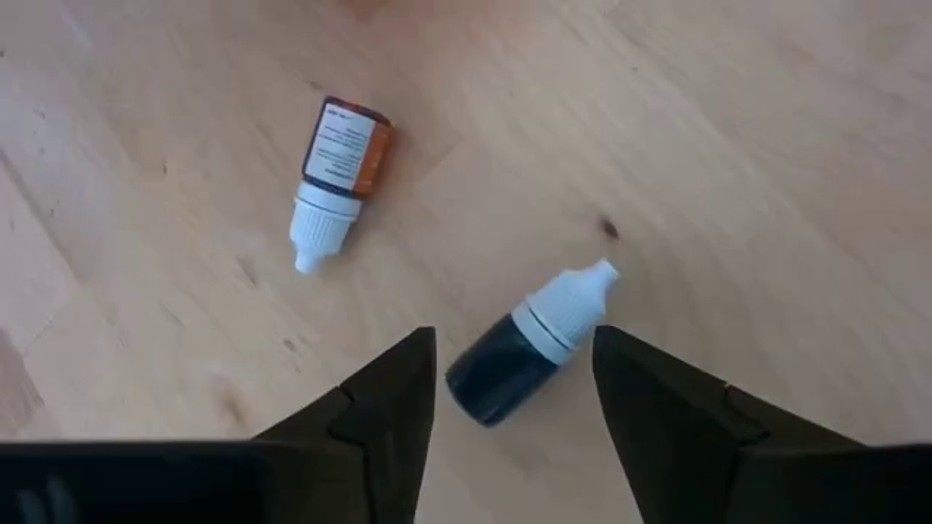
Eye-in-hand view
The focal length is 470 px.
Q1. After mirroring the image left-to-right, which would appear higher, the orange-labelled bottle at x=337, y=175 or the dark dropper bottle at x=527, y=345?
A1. The orange-labelled bottle.

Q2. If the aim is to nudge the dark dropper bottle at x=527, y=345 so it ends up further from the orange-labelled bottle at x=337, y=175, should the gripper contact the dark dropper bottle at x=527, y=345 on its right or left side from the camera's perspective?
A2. Left.

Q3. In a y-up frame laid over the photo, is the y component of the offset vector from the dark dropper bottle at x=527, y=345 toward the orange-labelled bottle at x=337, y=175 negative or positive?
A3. Positive.

